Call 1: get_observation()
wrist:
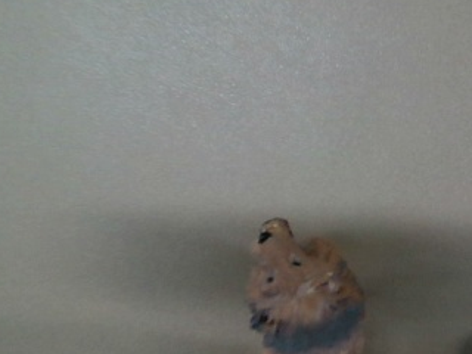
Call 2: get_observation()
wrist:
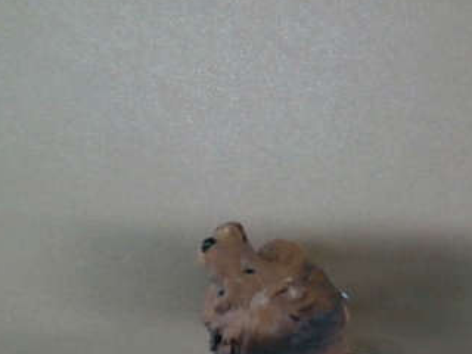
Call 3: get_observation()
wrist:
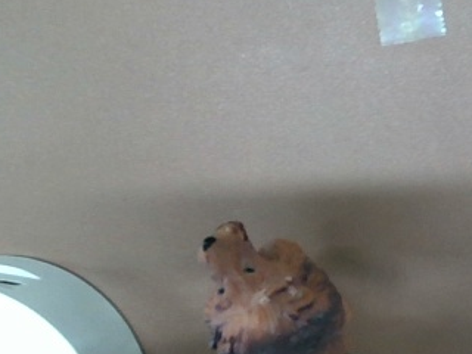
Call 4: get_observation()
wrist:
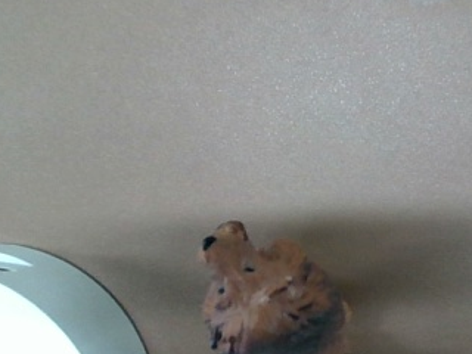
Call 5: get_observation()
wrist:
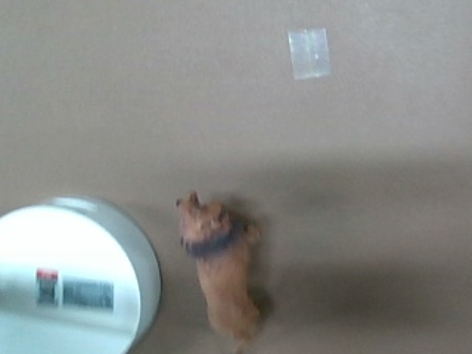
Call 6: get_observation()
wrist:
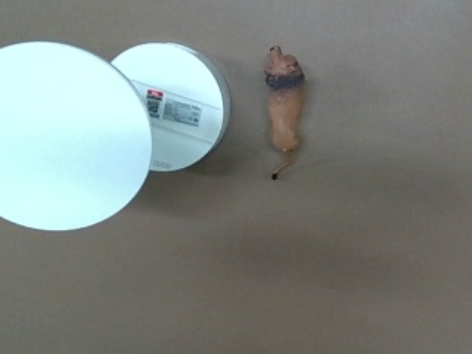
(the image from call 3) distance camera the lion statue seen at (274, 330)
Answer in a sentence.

The depth is 0.133 m.

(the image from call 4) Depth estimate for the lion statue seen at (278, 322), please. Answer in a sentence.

That's 0.133 m.

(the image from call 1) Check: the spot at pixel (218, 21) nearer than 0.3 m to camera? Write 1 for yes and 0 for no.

1

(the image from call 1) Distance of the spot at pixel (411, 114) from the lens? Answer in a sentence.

Its depth is about 0.208 m.

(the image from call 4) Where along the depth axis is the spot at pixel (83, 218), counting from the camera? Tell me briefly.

Somewhere near 0.213 m.

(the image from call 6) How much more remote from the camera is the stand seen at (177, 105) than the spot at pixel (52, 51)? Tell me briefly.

Around 0.194 m deeper.

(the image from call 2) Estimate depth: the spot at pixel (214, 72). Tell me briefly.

Somewhere near 0.198 m.

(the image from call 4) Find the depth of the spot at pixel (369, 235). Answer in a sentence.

It's 0.192 m away.

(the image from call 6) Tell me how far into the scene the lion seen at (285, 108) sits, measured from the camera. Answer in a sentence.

It's roughly 0.498 m from the lens.

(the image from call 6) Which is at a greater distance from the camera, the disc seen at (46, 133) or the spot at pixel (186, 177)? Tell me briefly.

The spot at pixel (186, 177), I'd say.

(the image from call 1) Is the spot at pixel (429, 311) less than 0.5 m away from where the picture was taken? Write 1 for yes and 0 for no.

1

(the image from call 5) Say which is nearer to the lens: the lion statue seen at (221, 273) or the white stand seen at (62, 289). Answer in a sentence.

The closer one is the lion statue.

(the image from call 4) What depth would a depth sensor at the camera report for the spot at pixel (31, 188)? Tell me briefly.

Close to 0.217 m.

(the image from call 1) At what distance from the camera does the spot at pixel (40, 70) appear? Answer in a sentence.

It's about 0.225 m away.

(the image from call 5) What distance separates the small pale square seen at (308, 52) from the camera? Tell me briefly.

0.358 m or so.

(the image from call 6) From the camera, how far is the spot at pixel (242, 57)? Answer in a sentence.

That's 0.547 m.

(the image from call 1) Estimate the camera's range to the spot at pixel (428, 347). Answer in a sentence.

I'd estimate 0.212 m.

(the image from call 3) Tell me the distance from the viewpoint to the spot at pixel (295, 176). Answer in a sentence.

It's roughly 0.215 m from the lens.

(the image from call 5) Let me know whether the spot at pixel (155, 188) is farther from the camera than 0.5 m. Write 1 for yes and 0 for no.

0

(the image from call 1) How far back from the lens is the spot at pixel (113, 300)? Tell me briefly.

0.226 m from the camera.

